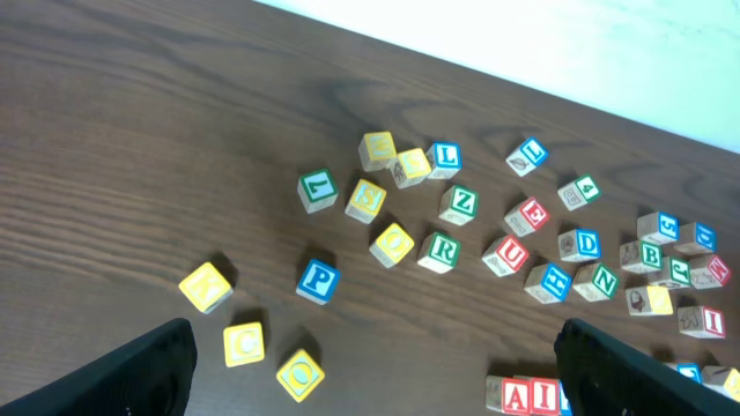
(1) will need to grip the yellow block at [243, 335], how wide is it
Solution: 2.9 centimetres
(2) In three-dimensional space, how far apart are the cube at [298, 373] and the yellow block at [243, 335]?
Solution: I'd say 5.5 centimetres.
